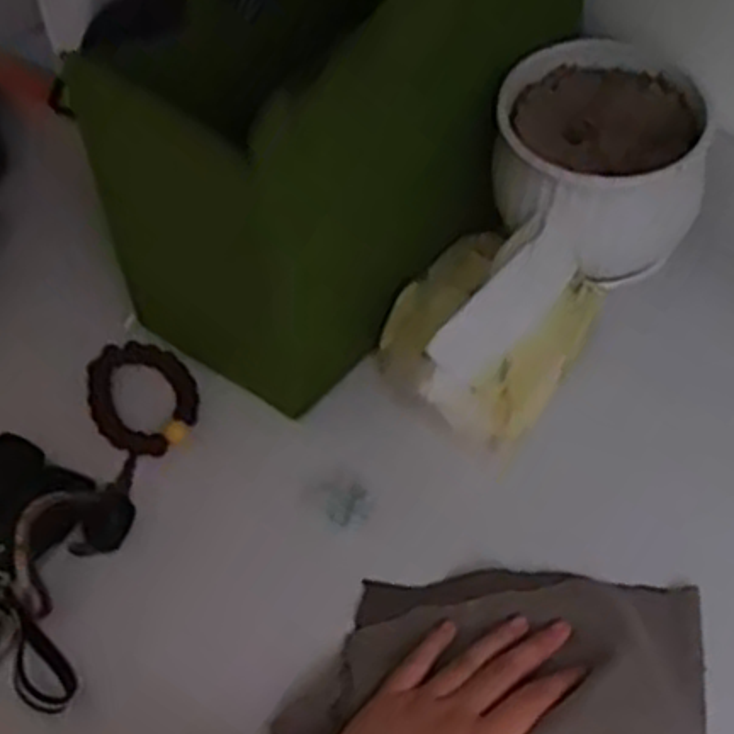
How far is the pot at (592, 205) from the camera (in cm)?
69.6
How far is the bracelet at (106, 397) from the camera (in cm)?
66.4
